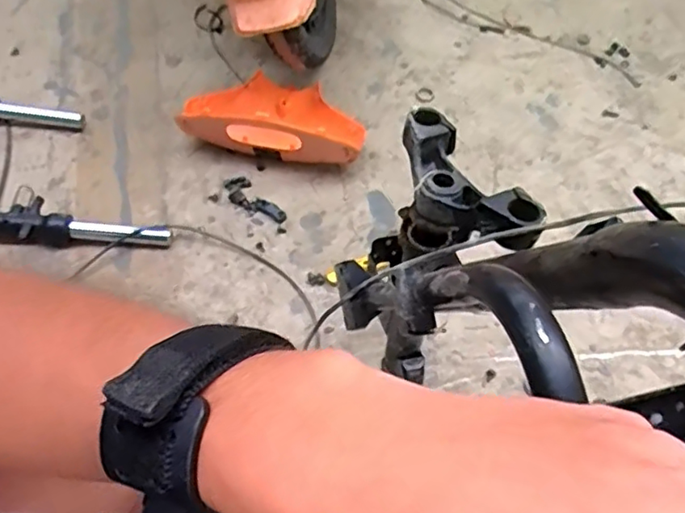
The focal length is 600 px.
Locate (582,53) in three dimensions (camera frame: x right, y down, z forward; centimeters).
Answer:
(45.3, -38.4, 114.0)

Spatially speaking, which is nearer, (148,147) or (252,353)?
(252,353)

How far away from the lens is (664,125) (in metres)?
1.05

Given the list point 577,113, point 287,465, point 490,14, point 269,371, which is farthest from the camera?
point 490,14

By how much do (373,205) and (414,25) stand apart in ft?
1.43

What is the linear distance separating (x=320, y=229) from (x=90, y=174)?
0.35 metres

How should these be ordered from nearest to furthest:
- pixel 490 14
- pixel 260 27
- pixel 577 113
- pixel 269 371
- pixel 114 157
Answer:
pixel 269 371 < pixel 260 27 < pixel 114 157 < pixel 577 113 < pixel 490 14

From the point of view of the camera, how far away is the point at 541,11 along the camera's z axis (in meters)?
1.20

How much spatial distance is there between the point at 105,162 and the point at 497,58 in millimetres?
721

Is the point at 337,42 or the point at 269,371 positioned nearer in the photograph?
the point at 269,371

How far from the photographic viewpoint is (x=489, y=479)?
137 millimetres

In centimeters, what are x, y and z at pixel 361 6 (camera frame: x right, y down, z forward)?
(3.6, -47.3, 114.2)

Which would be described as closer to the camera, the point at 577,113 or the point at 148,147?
the point at 148,147

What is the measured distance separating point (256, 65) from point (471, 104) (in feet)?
1.24

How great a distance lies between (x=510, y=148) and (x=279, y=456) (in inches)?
36.26

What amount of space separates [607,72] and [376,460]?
3.774 feet

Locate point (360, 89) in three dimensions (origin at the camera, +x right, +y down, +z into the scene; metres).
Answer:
(0.032, -0.292, 1.056)

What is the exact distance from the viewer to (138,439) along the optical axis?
0.558 ft

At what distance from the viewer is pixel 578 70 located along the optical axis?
44.06 inches

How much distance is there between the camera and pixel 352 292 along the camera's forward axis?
0.43 meters

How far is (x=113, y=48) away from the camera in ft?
3.33

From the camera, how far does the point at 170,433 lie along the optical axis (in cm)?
16.8

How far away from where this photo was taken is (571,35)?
3.826 ft
